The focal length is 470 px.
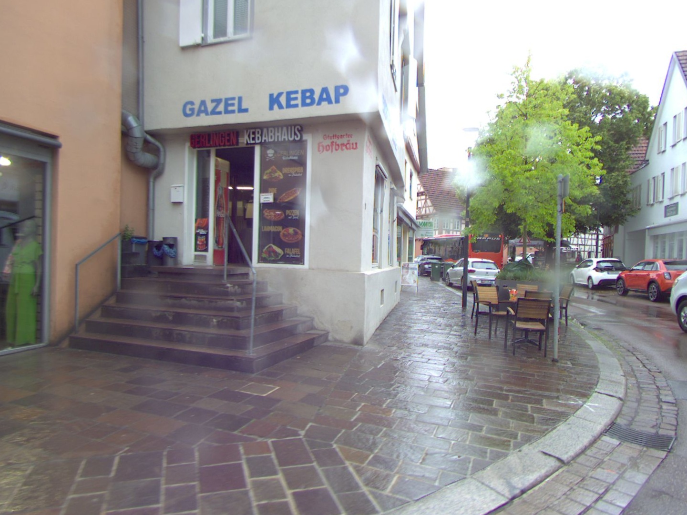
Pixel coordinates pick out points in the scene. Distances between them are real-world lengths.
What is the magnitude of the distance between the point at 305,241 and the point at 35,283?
13.0 ft

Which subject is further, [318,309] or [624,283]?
[624,283]

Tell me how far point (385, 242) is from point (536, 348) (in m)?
4.99

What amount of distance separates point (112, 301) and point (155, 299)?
87cm

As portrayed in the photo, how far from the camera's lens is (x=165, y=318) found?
6.47 metres

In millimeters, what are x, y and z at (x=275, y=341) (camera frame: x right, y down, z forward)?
(-955, 1129, 6500)

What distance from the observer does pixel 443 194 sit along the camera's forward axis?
172ft

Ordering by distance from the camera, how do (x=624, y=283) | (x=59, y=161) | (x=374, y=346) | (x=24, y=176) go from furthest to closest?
(x=624, y=283) > (x=24, y=176) > (x=374, y=346) > (x=59, y=161)

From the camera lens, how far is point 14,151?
6080 mm

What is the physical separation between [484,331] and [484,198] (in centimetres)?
369

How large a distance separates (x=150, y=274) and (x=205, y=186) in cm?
181

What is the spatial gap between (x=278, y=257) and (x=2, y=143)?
404cm

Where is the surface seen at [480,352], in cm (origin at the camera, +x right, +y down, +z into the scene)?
(207, 139, 717)

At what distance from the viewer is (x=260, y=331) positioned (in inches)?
243

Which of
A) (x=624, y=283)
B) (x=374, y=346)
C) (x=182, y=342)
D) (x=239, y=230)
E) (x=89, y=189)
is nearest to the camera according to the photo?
(x=182, y=342)

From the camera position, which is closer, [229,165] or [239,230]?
[229,165]

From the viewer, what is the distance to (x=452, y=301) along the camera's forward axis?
1425 cm

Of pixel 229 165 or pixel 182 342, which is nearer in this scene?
pixel 182 342

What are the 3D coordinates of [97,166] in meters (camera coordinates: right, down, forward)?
(-3.77, -1.34, 7.10)

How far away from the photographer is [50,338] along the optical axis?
648cm

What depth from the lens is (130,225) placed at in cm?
845

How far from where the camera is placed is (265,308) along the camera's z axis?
7.27m

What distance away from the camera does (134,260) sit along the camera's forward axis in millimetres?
7975
